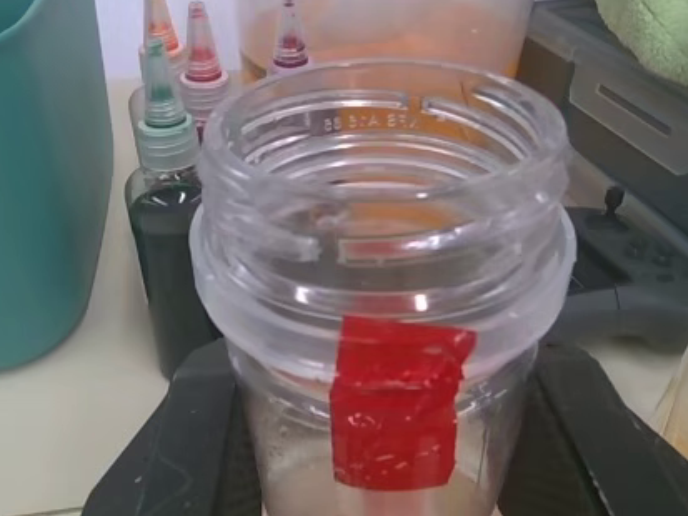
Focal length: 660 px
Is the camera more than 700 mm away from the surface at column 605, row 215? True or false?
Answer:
False
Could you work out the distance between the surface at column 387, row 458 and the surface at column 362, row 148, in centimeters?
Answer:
3.9
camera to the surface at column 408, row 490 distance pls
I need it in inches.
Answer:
2.7
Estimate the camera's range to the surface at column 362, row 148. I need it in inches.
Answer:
3.3
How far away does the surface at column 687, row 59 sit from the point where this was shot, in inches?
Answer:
10.9
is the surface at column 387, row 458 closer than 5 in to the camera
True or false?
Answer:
True
